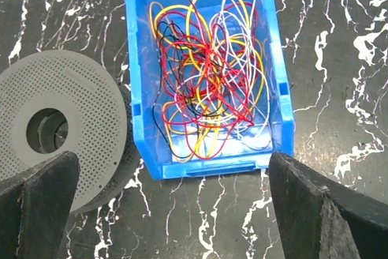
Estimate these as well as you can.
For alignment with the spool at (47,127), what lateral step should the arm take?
0.173 m to the left
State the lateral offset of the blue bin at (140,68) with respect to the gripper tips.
0.039 m to the left
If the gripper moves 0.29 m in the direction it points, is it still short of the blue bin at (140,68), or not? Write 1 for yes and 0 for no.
0
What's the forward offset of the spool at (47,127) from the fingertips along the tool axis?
0.195 m
